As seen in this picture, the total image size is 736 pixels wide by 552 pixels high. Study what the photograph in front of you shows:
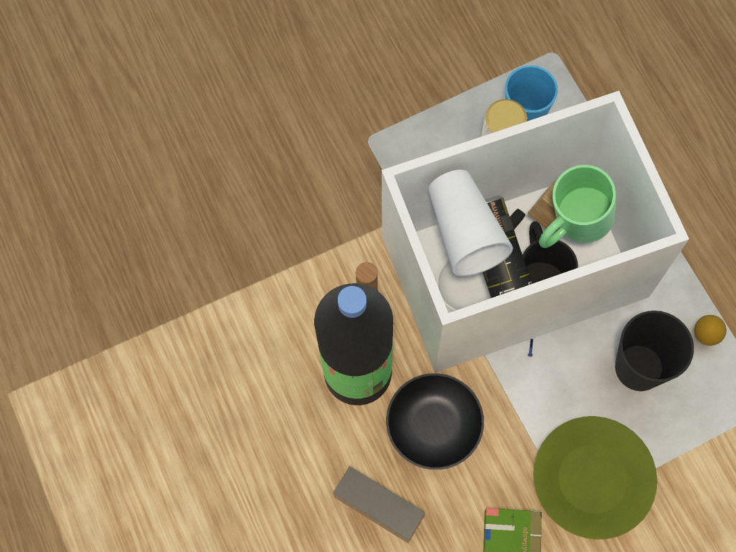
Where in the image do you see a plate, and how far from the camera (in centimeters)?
(595, 477), 151.5 centimeters

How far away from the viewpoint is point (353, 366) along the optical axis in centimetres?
136.2

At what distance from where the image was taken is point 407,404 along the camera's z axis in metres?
1.545

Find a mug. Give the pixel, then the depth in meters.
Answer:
(581,204), 1.504 meters

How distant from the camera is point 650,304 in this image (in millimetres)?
1590

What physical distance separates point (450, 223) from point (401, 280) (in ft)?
0.614

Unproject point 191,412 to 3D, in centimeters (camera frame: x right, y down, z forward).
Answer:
(-22.6, 17.5, 155.3)

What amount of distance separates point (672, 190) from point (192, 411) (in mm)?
1377

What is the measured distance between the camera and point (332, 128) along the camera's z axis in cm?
261.9

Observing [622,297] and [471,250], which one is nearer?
[471,250]

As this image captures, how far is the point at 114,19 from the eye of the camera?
2710mm

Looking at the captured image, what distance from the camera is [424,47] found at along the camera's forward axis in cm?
267.9

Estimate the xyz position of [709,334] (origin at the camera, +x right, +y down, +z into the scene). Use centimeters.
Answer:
(43.3, 7.4, 153.9)

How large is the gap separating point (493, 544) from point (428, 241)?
40.5 centimetres

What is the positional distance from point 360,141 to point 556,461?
1233mm

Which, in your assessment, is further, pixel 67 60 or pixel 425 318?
pixel 67 60

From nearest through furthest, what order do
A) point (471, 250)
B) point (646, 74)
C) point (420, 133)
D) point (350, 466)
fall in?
point (471, 250)
point (350, 466)
point (420, 133)
point (646, 74)

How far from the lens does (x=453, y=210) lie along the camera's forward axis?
141.5 cm

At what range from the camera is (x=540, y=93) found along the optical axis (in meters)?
1.632
